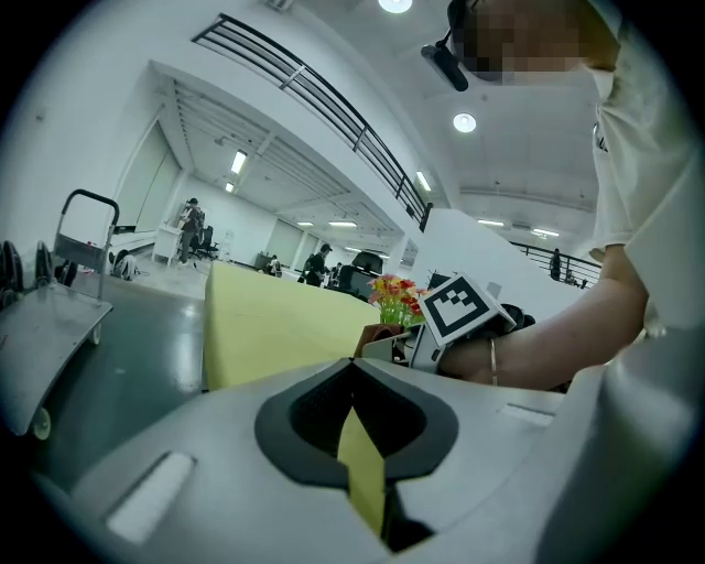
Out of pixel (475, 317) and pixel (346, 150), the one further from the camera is pixel (346, 150).
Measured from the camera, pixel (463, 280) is 0.15 metres away.
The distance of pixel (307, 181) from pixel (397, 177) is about 2.14 metres.
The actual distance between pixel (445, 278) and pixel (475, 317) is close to 4.36 metres.
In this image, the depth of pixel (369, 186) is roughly 2.84 metres.
